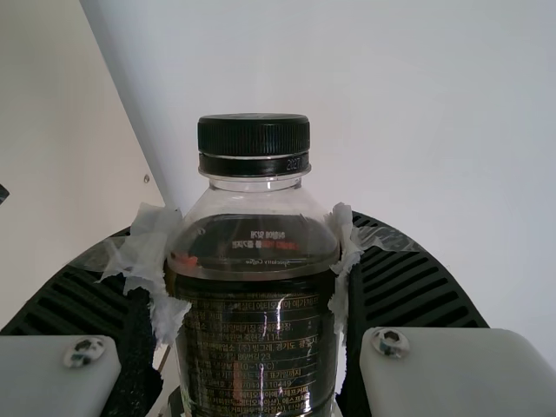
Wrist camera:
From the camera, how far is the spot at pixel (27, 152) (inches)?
12.9in

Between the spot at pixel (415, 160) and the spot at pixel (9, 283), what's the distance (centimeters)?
51.9cm

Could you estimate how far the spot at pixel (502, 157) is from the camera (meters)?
0.474m

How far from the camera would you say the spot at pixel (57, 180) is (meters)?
0.372m

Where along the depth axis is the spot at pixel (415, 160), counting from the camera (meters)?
0.490m

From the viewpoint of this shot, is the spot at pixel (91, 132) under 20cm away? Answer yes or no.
No

